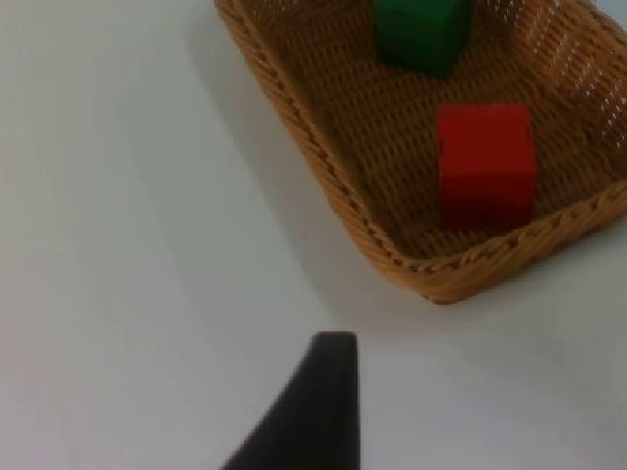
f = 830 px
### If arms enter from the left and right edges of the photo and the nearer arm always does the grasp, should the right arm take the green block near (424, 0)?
Yes

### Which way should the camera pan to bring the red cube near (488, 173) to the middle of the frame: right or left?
Right

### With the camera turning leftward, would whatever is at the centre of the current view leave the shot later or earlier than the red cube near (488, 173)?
Later

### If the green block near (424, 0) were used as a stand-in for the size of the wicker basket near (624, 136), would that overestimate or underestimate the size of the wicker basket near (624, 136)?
Underestimate

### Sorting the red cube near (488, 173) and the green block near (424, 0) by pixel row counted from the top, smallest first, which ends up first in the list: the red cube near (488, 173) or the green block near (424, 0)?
The green block

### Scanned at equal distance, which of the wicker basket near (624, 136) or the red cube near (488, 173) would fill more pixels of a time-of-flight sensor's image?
The wicker basket

